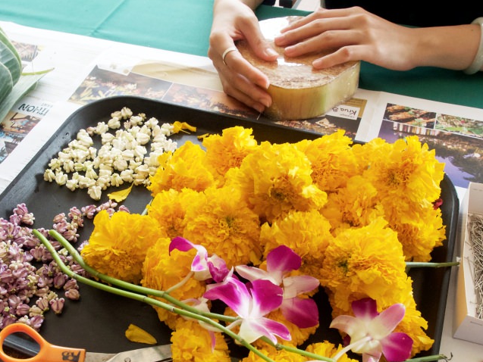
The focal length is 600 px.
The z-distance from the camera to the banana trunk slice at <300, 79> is 66.2 cm.
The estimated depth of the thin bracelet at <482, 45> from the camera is 68.6 cm.
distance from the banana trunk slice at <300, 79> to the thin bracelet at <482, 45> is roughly 22.0 cm
